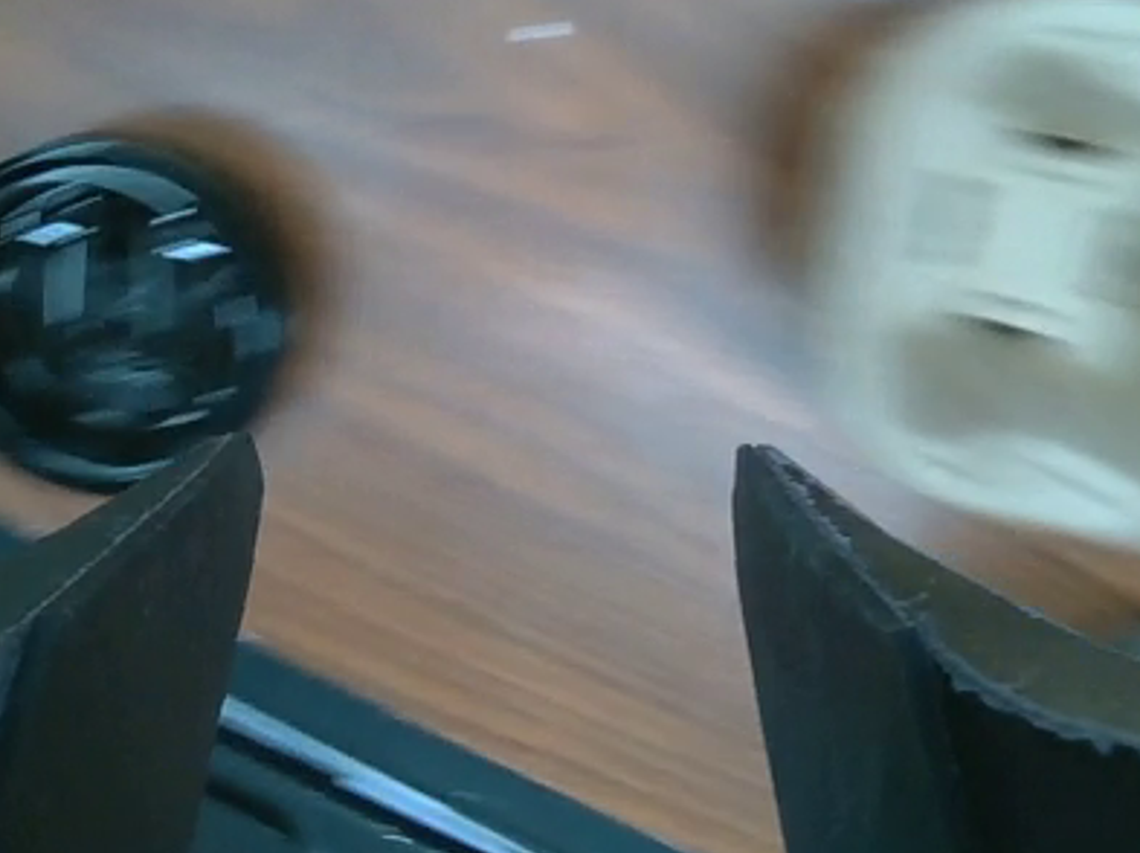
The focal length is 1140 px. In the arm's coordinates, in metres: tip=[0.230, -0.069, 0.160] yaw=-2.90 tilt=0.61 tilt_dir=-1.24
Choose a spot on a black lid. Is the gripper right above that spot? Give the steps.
Black lid: at (105, 279)
Spot straight below the gripper: (554, 249)
Offset right in the image ≈ -0.117 m
Offset up in the image ≈ -0.008 m
Image right, in the arm's axes = (cos(yaw), sin(yaw)) = (cos(-2.90), sin(-2.90)) = (-0.971, -0.239)
Image up, in the arm's axes = (-sin(yaw), cos(yaw)) = (0.239, -0.971)
Move = offset right * image right + offset up * image up = -0.117 * (-0.971, -0.239) + (-0.008) * (0.239, -0.971) = (0.112, 0.036) m
New position = tip + move = (0.230, -0.069) + (0.112, 0.036) = (0.342, -0.033) m
Distance to move = sqrt(0.112^2 + 0.036^2) = 0.118 m
Lined up (within 0.02 m)? 0.118 >= 0.02, so no
